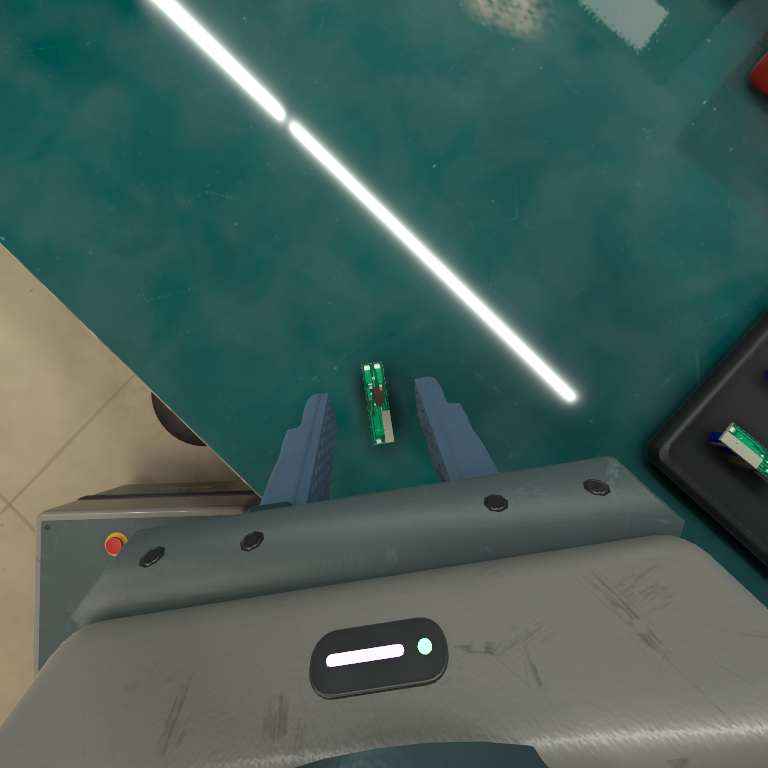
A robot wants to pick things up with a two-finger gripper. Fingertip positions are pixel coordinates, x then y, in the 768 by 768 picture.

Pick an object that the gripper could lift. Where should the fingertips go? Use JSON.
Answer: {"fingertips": [[349, 407], [407, 398]]}

